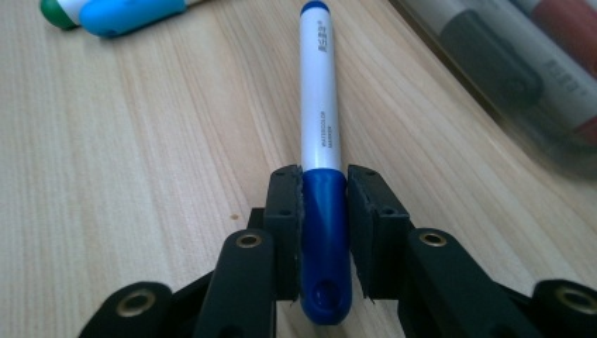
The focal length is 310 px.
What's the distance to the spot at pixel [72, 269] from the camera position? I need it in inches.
4.3 in
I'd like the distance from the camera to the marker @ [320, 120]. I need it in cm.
10.3 cm
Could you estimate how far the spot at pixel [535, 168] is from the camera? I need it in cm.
12.1 cm
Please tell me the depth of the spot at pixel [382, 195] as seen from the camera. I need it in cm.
7.7 cm
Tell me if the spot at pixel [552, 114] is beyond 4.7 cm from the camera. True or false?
True
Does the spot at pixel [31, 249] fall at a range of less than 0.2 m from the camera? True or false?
True
